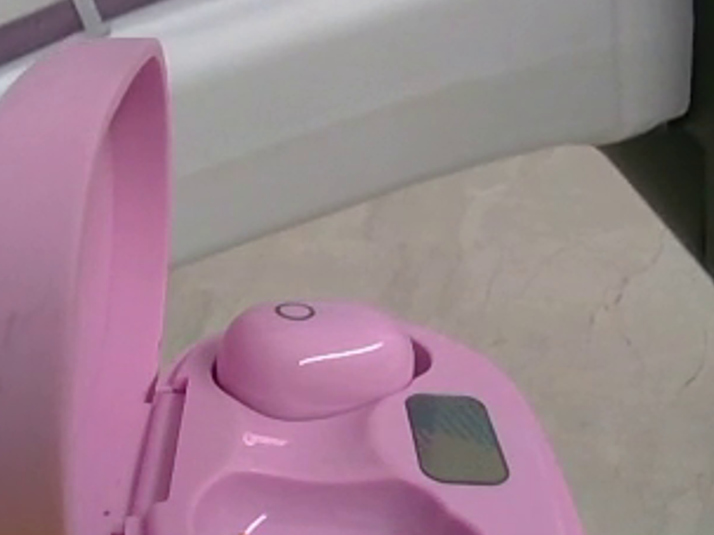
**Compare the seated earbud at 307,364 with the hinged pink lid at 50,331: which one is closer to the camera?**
The hinged pink lid

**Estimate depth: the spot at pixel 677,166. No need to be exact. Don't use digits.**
Twenty-two centimetres

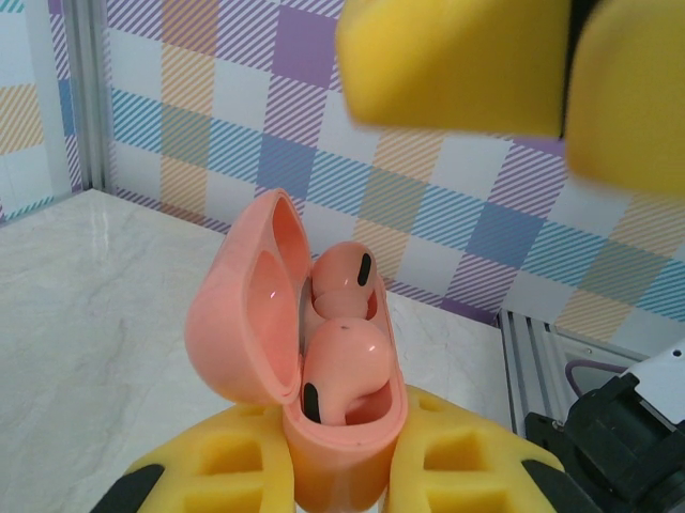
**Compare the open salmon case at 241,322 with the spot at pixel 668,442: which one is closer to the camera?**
The open salmon case at 241,322

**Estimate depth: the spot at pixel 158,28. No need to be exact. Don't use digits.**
Sixty-two centimetres

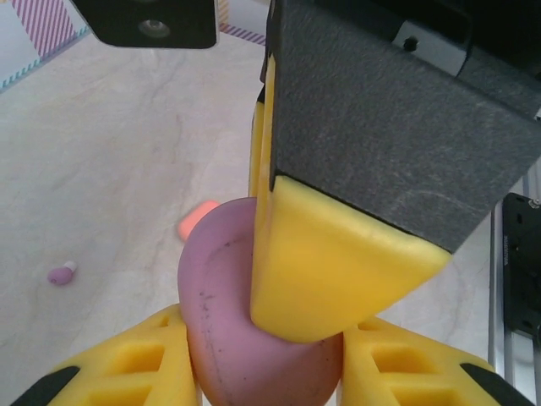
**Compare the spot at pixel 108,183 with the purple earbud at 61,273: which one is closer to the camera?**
The purple earbud at 61,273

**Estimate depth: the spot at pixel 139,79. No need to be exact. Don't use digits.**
Fifty-three centimetres

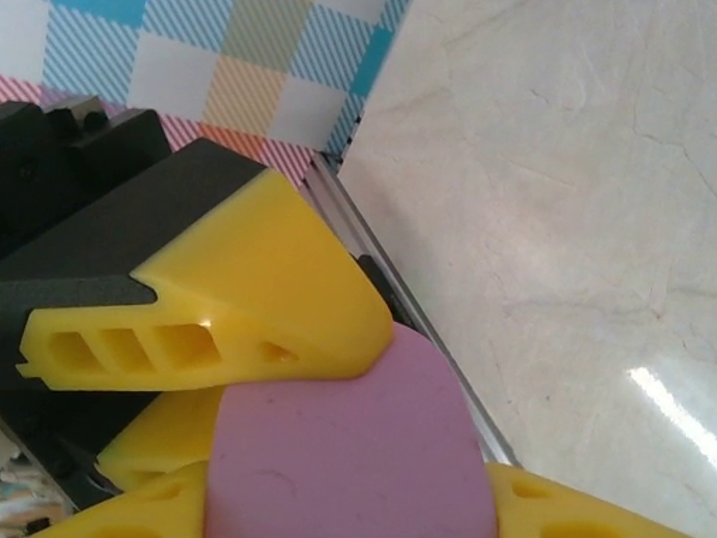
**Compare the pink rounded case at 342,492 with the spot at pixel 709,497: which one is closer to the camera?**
The pink rounded case at 342,492

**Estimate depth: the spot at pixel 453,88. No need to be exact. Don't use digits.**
Fifty-three centimetres

